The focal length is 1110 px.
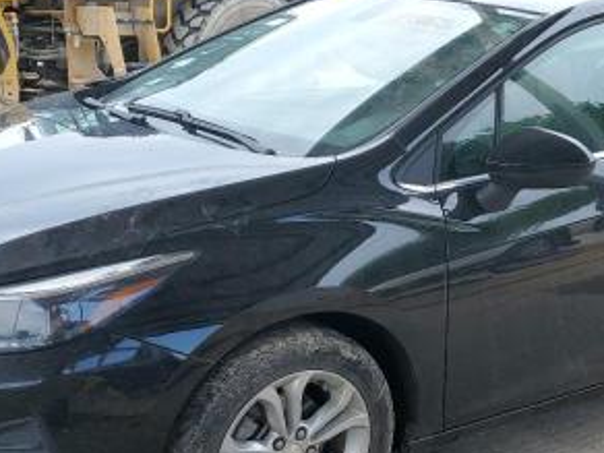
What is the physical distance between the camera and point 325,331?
297 cm

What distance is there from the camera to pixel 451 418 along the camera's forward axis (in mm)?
3264

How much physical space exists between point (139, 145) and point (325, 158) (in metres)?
0.57

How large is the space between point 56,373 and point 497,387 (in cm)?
138

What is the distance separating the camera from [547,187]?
321 centimetres

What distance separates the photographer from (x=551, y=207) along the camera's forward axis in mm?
3310

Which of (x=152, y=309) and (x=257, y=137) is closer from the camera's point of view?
(x=152, y=309)

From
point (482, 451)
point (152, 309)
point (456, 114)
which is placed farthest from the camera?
point (482, 451)

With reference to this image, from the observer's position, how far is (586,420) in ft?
13.3

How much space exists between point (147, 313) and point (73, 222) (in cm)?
30

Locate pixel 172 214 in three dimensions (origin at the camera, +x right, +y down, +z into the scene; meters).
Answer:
(-0.32, -0.03, 2.80)

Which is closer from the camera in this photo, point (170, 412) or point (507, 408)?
point (170, 412)

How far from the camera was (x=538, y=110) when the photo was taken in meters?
3.40

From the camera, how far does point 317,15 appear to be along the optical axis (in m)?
4.14

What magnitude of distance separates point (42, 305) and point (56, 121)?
121cm

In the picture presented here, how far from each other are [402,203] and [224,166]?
0.50m

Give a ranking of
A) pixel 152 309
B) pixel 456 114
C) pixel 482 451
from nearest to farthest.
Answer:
1. pixel 152 309
2. pixel 456 114
3. pixel 482 451

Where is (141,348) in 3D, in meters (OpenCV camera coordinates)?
(-0.38, 0.29, 2.64)

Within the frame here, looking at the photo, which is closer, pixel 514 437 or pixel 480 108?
pixel 480 108

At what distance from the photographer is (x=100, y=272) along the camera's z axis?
2.65 meters

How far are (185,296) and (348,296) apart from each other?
18.2 inches

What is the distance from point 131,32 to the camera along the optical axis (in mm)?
9171

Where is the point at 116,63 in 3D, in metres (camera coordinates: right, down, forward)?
(-1.42, -1.25, 8.79)
